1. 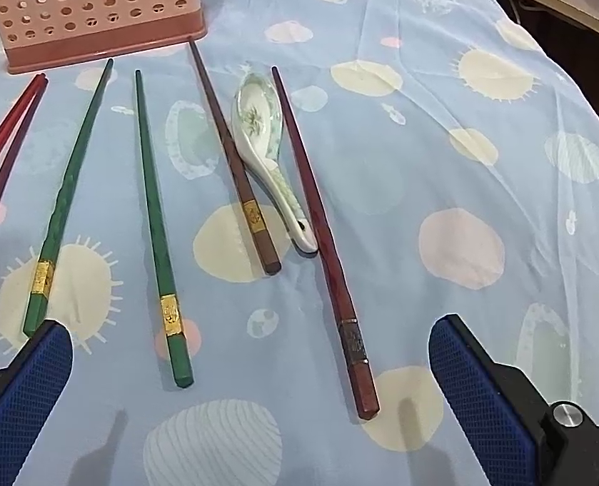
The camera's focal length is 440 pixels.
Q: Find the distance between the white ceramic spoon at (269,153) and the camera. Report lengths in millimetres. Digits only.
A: 235
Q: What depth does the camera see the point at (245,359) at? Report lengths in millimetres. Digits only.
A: 169
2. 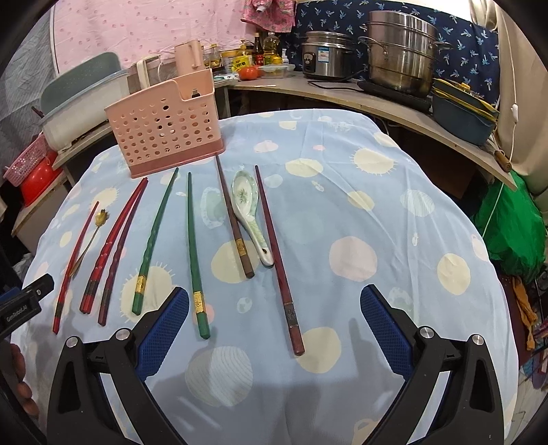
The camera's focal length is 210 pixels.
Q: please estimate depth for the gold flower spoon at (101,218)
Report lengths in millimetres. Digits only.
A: 237
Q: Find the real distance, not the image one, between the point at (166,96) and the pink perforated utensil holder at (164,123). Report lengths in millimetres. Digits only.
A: 45
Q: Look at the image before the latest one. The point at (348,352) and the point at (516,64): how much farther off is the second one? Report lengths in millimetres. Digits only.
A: 143
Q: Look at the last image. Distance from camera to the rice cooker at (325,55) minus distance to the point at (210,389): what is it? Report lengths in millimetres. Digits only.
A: 557
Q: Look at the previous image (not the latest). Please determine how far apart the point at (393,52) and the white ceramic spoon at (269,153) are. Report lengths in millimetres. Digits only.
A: 163
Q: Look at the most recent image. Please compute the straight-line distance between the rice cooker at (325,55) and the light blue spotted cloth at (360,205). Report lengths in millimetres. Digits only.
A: 867
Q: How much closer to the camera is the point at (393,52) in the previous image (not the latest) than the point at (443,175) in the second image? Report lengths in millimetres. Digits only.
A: 179
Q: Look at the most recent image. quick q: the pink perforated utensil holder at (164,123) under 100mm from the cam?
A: No.
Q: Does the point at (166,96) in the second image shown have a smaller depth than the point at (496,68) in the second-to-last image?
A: Yes.
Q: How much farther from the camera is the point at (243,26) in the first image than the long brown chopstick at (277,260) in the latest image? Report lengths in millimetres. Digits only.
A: 170
